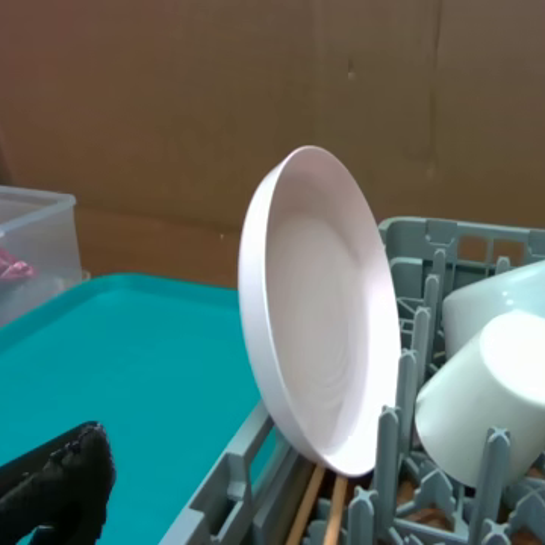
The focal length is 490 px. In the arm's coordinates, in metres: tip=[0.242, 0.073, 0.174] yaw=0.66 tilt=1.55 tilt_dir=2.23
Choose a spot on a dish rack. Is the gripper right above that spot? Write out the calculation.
Dish rack: pixel (238, 512)
Going straight down, the gripper lands: below the picture
Offset right in the picture ≈ -0.044 m
Offset up in the picture ≈ 0.069 m
Picture right, in the arm's axes = (cos(yaw), sin(yaw)) = (cos(0.66), sin(0.66)) = (0.790, 0.613)
Picture up, in the arm's axes = (-sin(yaw), cos(yaw)) = (-0.613, 0.790)
Move = offset right × picture right + offset up × picture up = -0.044 × (0.790, 0.613) + 0.069 × (-0.613, 0.790) = (-0.077, 0.028) m
Goal = tip + move = (0.242, 0.073) + (-0.077, 0.028) = (0.165, 0.101) m
Distance to move = √((-0.077)² + 0.028²) = 0.082 m
Lined up (within 0.02 m)? 0.082 ≥ 0.02, so no
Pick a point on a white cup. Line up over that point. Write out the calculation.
White cup: pixel (510, 383)
Going straight down, the gripper lands: below the picture
Offset right in the picture ≈ 0.077 m
Offset up in the picture ≈ 0.114 m
Picture right, in the arm's axes = (cos(yaw), sin(yaw)) = (cos(0.66), sin(0.66)) = (0.790, 0.613)
Picture up, in the arm's axes = (-sin(yaw), cos(yaw)) = (-0.613, 0.790)
Move = offset right × picture right + offset up × picture up = 0.077 × (0.790, 0.613) + 0.114 × (-0.613, 0.790) = (-0.009, 0.137) m
Goal = tip + move = (0.242, 0.073) + (-0.009, 0.137) = (0.233, 0.210) m
Distance to move = √((-0.009)² + 0.137²) = 0.137 m
Lined up before moving (within 0.02 m)? 0.137 ≥ 0.02, so no
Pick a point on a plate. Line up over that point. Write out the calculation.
Plate: pixel (320, 312)
Going straight down, the gripper lands: below the picture
Offset right in the picture ≈ -0.016 m
Offset up in the picture ≈ 0.192 m
Picture right, in the arm's axes = (cos(yaw), sin(yaw)) = (cos(0.66), sin(0.66)) = (0.790, 0.613)
Picture up, in the arm's axes = (-sin(yaw), cos(yaw)) = (-0.613, 0.790)
Move = offset right × picture right + offset up × picture up = -0.016 × (0.790, 0.613) + 0.192 × (-0.613, 0.790) = (-0.130, 0.142) m
Goal = tip + move = (0.242, 0.073) + (-0.130, 0.142) = (0.112, 0.215) m
Distance to move = √((-0.130)² + 0.142²) = 0.193 m
Lined up before moving (within 0.02 m)? 0.193 ≥ 0.02, so no
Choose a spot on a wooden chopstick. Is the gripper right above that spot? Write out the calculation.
Wooden chopstick: pixel (309, 498)
Going straight down, the gripper lands: below the picture
Offset right in the picture ≈ -0.018 m
Offset up in the picture ≈ 0.117 m
Picture right, in the arm's axes = (cos(yaw), sin(yaw)) = (cos(0.66), sin(0.66)) = (0.790, 0.613)
Picture up, in the arm's axes = (-sin(yaw), cos(yaw)) = (-0.613, 0.790)
Move = offset right × picture right + offset up × picture up = -0.018 × (0.790, 0.613) + 0.117 × (-0.613, 0.790) = (-0.086, 0.081) m
Goal = tip + move = (0.242, 0.073) + (-0.086, 0.081) = (0.156, 0.154) m
Distance to move = √((-0.086)² + 0.081²) = 0.118 m
Lined up (within 0.02 m)? 0.118 ≥ 0.02, so no
